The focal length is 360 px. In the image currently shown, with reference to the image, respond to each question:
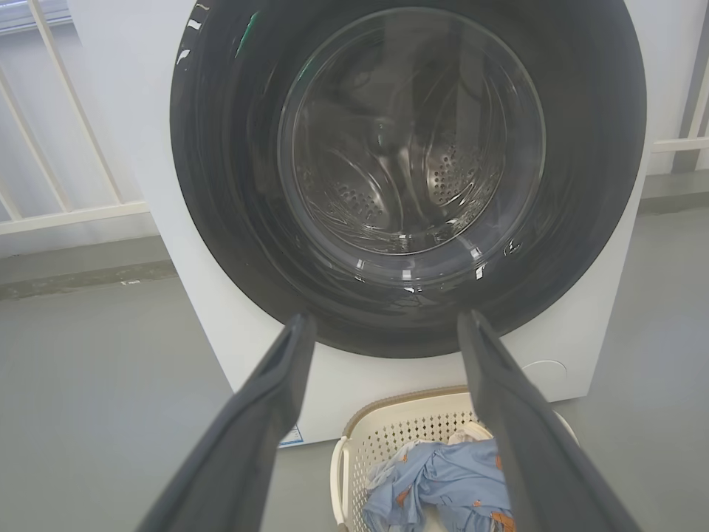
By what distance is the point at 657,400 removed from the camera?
22.62 inches

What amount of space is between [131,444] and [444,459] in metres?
0.568

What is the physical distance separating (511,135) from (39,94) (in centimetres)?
121.1

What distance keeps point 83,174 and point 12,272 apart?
0.417m

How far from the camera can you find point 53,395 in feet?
2.740

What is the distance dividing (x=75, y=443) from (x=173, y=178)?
0.610 metres

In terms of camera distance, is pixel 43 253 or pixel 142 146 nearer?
pixel 142 146

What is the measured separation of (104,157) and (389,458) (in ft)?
3.610

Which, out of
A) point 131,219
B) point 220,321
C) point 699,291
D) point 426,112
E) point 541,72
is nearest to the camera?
point 541,72

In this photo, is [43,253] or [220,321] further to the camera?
[43,253]

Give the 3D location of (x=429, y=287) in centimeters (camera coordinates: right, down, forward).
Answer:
(9.7, 2.9, 46.4)

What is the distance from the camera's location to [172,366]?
0.861m

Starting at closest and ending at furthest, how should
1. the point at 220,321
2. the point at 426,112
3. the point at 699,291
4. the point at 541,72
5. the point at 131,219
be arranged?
1. the point at 541,72
2. the point at 426,112
3. the point at 220,321
4. the point at 699,291
5. the point at 131,219

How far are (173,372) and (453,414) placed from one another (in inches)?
24.45

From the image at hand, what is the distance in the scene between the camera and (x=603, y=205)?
37.4 centimetres

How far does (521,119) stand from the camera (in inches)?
14.86

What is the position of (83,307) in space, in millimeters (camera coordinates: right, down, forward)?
(-788, 120, 1137)

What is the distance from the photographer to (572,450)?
60 mm

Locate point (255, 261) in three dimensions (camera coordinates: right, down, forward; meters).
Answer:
(-0.110, -0.005, 0.424)

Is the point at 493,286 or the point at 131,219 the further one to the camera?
the point at 131,219

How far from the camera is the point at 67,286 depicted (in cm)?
118.9

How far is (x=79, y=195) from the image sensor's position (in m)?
1.142

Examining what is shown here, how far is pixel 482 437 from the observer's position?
50.2cm
